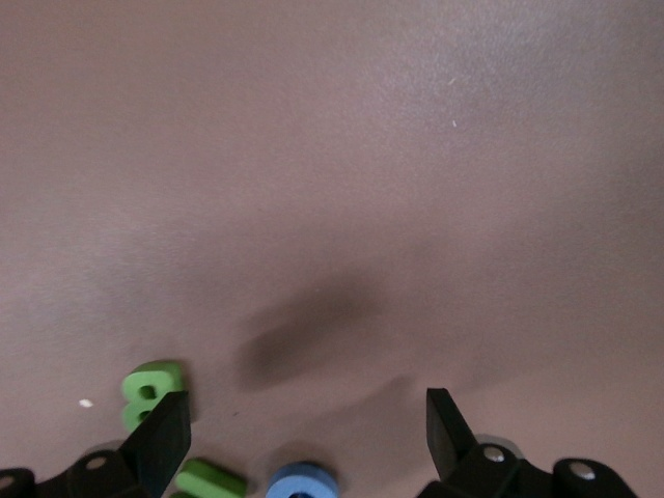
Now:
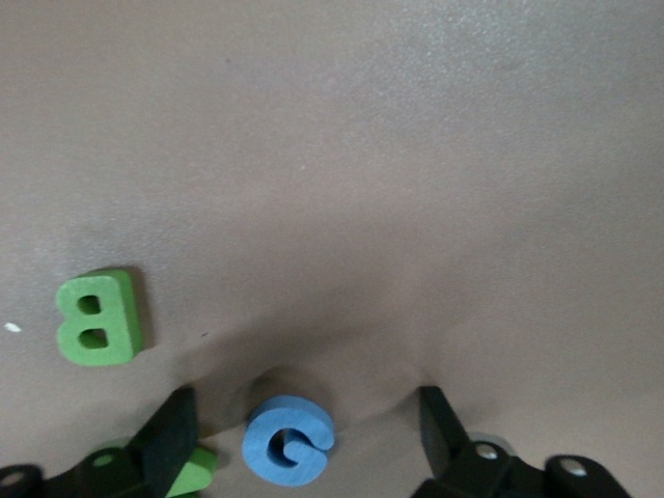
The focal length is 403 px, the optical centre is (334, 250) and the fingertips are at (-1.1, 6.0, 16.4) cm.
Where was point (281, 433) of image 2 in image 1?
[295, 494]
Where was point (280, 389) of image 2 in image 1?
[297, 457]
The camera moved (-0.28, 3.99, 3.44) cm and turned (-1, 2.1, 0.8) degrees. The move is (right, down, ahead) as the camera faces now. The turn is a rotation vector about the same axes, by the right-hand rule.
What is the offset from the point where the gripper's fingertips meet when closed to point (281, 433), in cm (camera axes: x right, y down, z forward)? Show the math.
Same point in image 1: (295, 494)
Lens distortion: small
With the camera's turn undone = (295, 494) rotated by (1, -2.1, -0.8) degrees = (284, 486)
Parallax in y = 486 - 433 = 53 px
Pixels from centre = 486 - 250 = 236 px
Depth = (focal length · move down - pixels from centre · move ahead) / parallax = (403 · 3.99 - 236 · 3.44) / 53 = (1607.97 - 811.84) / 53 = 796.13 / 53 = 15.0 cm
Right of the camera = (x - centre x) · depth / focal length = (281 - 334) · 15.0 / 403 = -2.0 cm
Down from the camera = (y - centre y) · depth / focal length = (433 - 250) · 15.0 / 403 = 6.8 cm
Offset = (right, down, depth) - fingertips = (-2.0, 6.8, 15.0) - (-1.1, 6.0, 16.4) = (-0.9, 0.8, -1.4) cm
Between the fingers? yes
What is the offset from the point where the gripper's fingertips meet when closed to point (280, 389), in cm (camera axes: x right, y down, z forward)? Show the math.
Same point in image 1: (297, 457)
Lens distortion: small
With the camera's turn undone = (297, 457) rotated by (1, -2.1, -0.8) degrees = (285, 450)
Parallax in y = 450 - 389 = 61 px
Pixels from centre = 450 - 250 = 200 px
Depth = (focal length · move down - pixels from centre · move ahead) / parallax = (403 · 3.99 - 200 · 3.44) / 61 = (1607.97 - 688) / 61 = 919.97 / 61 = 15.1 cm
Right of the camera = (x - centre x) · depth / focal length = (280 - 334) · 15.1 / 403 = -2.0 cm
Down from the camera = (y - centre y) · depth / focal length = (389 - 250) · 15.1 / 403 = 5.2 cm
Offset = (right, down, depth) - fingertips = (-2.0, 5.2, 15.1) - (-1.1, 6.0, 16.4) = (-0.9, -0.8, -1.3) cm
Between the fingers? yes
